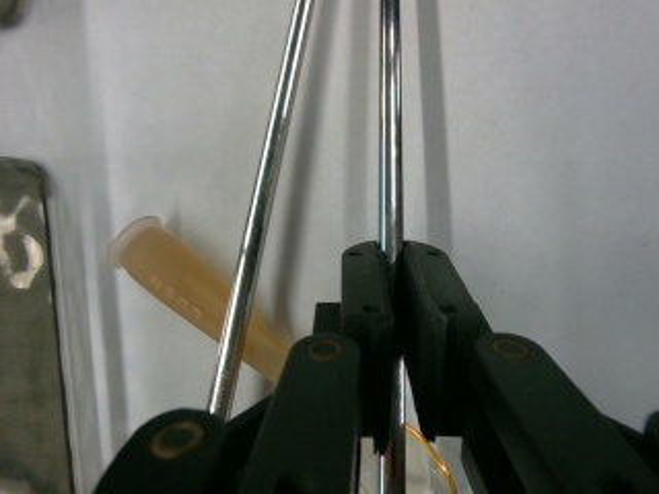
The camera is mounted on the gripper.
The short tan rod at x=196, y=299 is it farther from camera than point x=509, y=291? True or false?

True.

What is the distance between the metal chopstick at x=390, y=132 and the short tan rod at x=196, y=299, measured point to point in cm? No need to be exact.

~8 centimetres.

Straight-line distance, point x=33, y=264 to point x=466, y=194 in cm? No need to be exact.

~15 centimetres.

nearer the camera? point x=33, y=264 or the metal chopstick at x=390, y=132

The metal chopstick at x=390, y=132.

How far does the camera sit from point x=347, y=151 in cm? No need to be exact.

~13 centimetres.

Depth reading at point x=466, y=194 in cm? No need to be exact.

~12 centimetres.

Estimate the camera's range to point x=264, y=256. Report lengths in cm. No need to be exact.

~14 centimetres.

